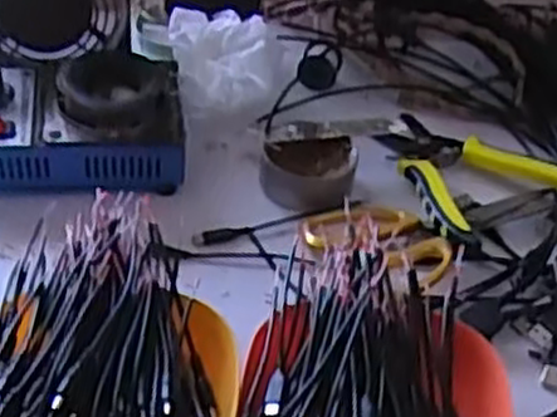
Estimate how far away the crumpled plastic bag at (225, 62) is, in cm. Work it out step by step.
Edges: (173, 56), (281, 56)
Actual size ≈ 7.9 cm
Size in the image = 281 - 173 = 108 px
Focal length ≈ 920 px
Distance from the camera = focal length · actual size / size in the image = 920 · 7.9 / 108 = 67.3 cm
